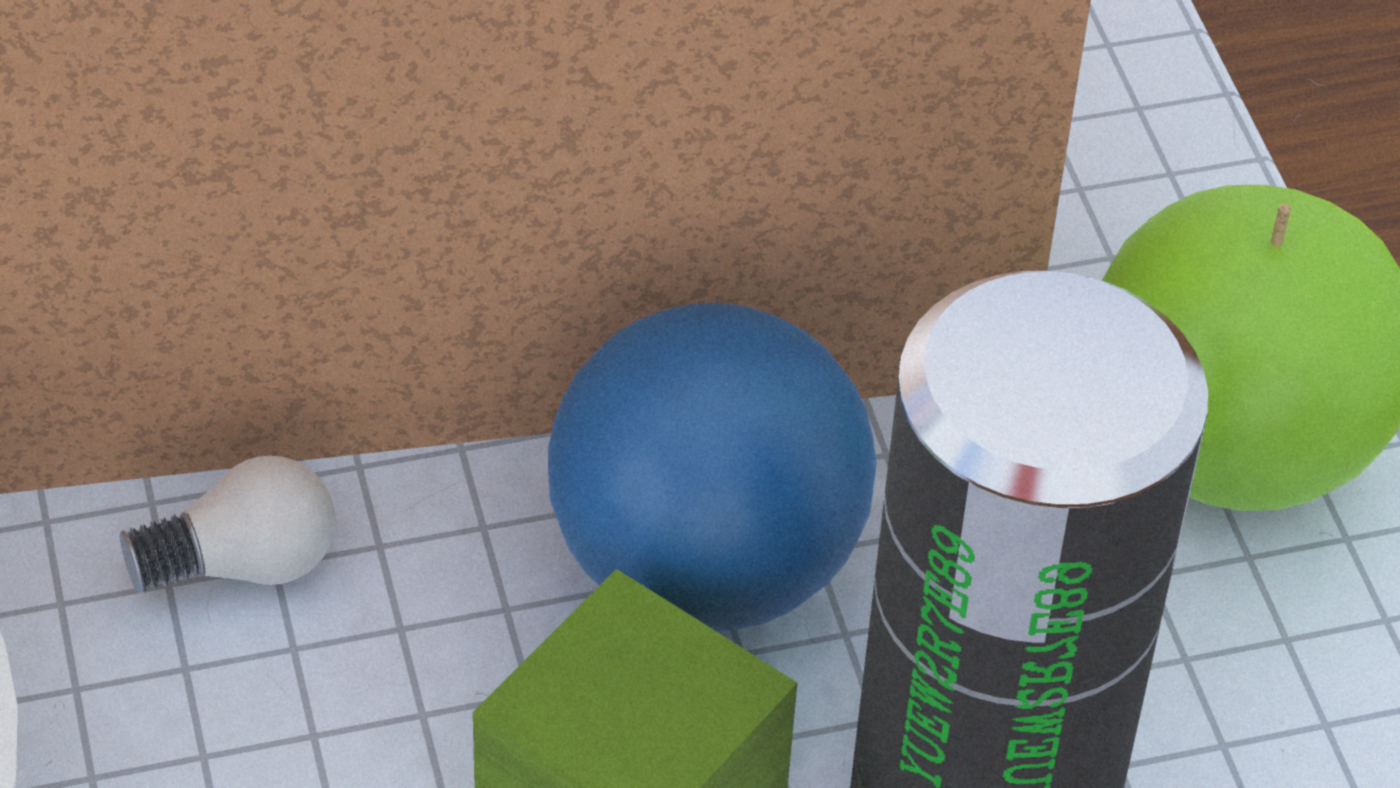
(1) i need the depth for the ball at (713, 463)
Solution: 26.5 inches
(2) I want to know how far the spot at pixel (375, 194) is from the camera.
Solution: 27.2 inches
(3) What's the distance to the can at (1026, 535) from the camera position?
Solution: 23.1 inches
